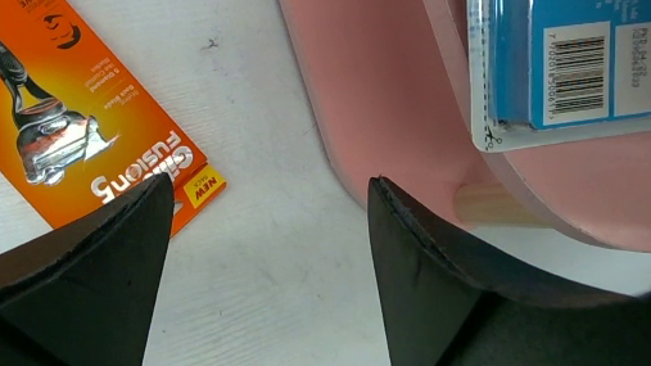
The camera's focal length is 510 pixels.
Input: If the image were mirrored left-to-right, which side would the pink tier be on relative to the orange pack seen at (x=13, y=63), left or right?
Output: left
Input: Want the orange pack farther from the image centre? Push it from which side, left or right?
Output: right
